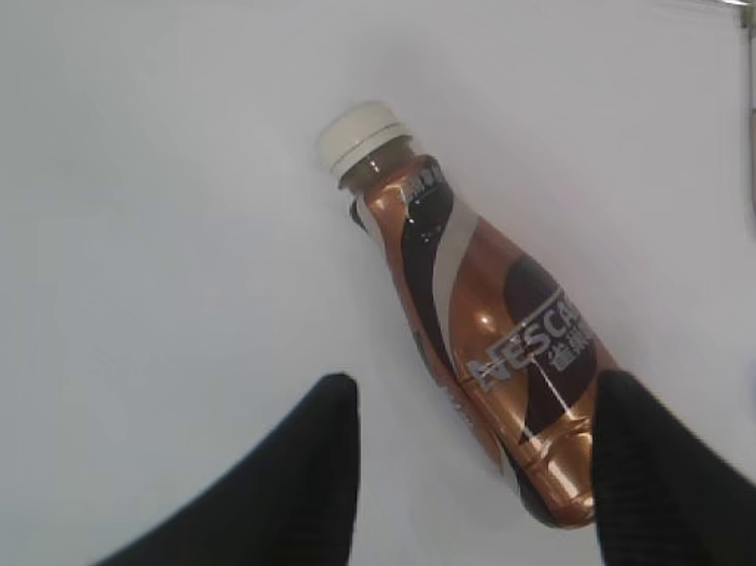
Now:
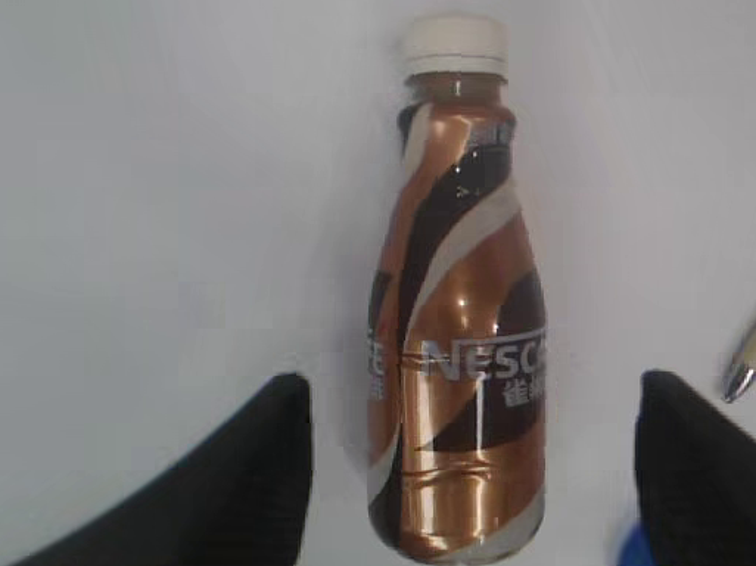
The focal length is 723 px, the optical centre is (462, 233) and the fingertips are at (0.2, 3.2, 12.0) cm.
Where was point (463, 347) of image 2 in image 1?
[497, 349]
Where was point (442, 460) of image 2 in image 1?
[545, 438]
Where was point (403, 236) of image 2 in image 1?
[407, 295]
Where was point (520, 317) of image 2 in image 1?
[526, 299]
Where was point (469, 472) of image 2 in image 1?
[573, 433]
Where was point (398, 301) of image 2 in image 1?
[432, 346]
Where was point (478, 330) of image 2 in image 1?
[503, 329]
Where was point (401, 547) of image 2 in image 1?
[561, 522]
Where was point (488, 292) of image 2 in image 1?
[490, 296]
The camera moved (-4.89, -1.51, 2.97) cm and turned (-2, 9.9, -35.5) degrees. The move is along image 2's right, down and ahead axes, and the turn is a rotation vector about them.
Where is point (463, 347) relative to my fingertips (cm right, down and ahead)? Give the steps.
In image 1: (497, 349)
Lens distortion: small
Without the rotation = (497, 349) rotated by (2, -9.9, 35.5) degrees = (312, 287)
Disparity in x = 312 - 463 = -151 px
Pixels from centre = 312 - 462 = -150 px
Depth = (focal length * move right - pixels from centre * move ahead) / disparity = (723 * (-4.89) - (-150) * 2.97) / (-151) = (-3535.47 - (-445.5)) / (-151) = -3089.97 / (-151) = 20.5 cm
Right of the camera = (x - centre x) * depth / focal length = (463 - 462) * 20.5 / 723 = 0.0 cm
Down from the camera = (y - centre y) * depth / focal length = (347 - 233) * 20.5 / 723 = 3.2 cm
From the fingertips = (right, down, depth) - fingertips = (0.0, 3.2, 20.5) - (0.2, 3.2, 12.0) = (-0.2, 0.0, 8.5) cm
Is that point where the fingertips would close? no
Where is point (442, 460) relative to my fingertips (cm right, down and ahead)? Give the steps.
In image 1: (545, 438)
Lens distortion: small
Without the rotation = (545, 438) rotated by (2, -9.9, 35.5) degrees = (300, 387)
Disparity in x = 300 - 442 = -142 px
Pixels from centre = 300 - 462 = -162 px
Depth = (focal length * move right - pixels from centre * move ahead) / disparity = (723 * (-4.89) - (-162) * 2.97) / (-142) = (-3535.47 - (-481.14)) / (-142) = -3054.33 / (-142) = 21.5 cm
Right of the camera = (x - centre x) * depth / focal length = (442 - 462) * 21.5 / 723 = -0.6 cm
Down from the camera = (y - centre y) * depth / focal length = (460 - 233) * 21.5 / 723 = 6.8 cm
From the fingertips = (right, down, depth) - fingertips = (-0.6, 6.8, 21.5) - (0.2, 3.2, 12.0) = (-0.8, 3.6, 9.5) cm
Is that point where the fingertips would close? no
